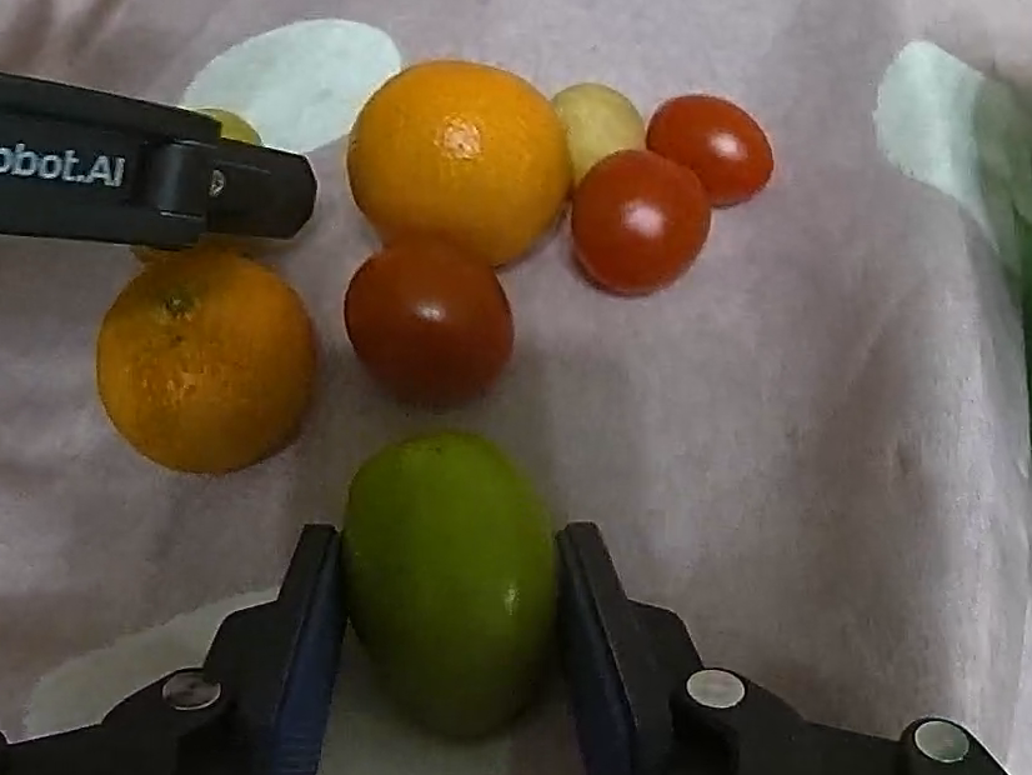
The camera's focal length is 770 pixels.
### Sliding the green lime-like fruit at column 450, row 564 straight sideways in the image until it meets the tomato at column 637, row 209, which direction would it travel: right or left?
right

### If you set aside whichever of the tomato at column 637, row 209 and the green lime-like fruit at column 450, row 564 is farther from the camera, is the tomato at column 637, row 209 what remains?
no

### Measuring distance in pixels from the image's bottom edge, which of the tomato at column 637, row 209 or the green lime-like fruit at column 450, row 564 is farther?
the tomato

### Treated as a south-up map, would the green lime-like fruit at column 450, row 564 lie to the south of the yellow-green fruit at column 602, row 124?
no

